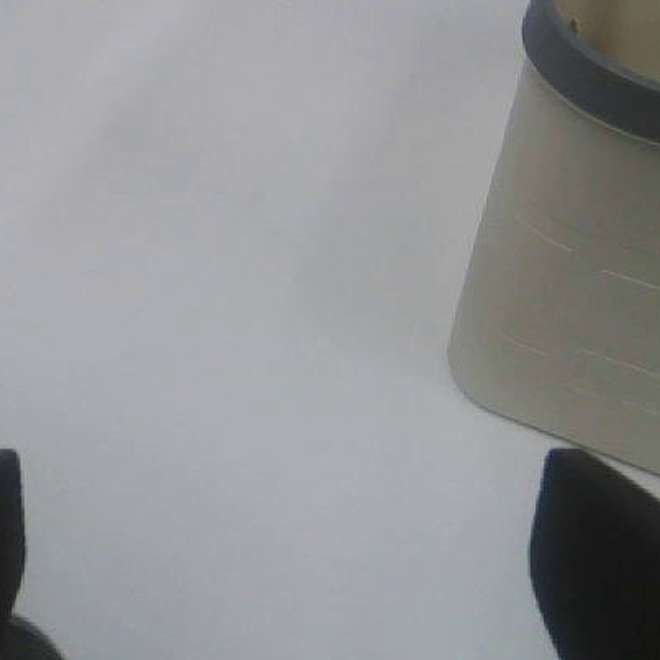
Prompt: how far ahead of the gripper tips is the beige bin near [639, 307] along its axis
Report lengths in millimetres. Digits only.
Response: 191

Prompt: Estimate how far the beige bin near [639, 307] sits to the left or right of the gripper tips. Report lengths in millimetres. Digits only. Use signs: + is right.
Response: 143

